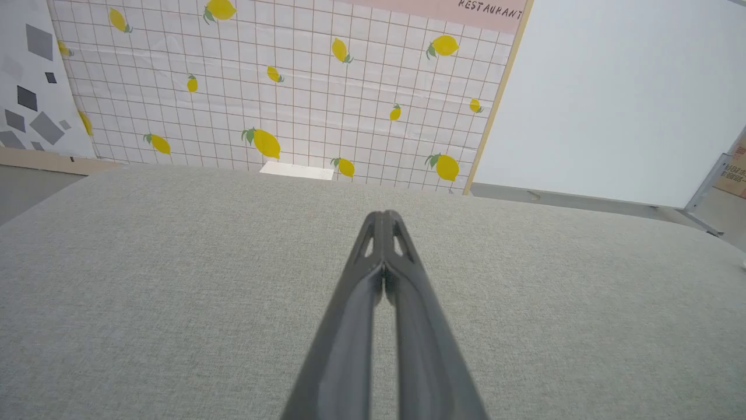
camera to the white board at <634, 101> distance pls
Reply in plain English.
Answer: The distance from the camera to the white board at <634, 101> is 1022mm.
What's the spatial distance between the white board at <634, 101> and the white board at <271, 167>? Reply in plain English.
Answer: From the white board at <634, 101> to the white board at <271, 167> it is 1329mm.
